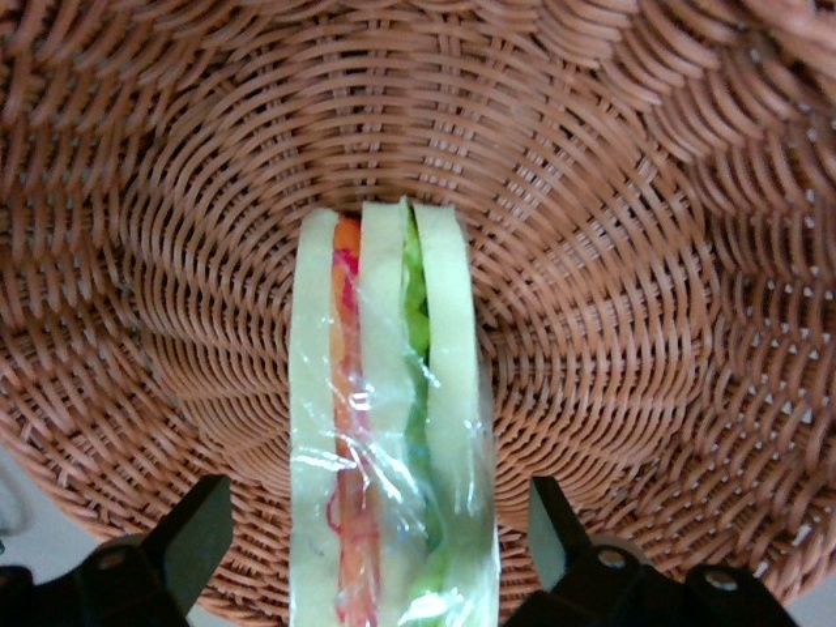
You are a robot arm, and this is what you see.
Operator: What left-right and up-down translation of the end effector aligns it with the sandwich seen at (x=388, y=431), leaving depth alone? (in centimetres)
Robot: right by 0.4 cm, then up by 3.0 cm
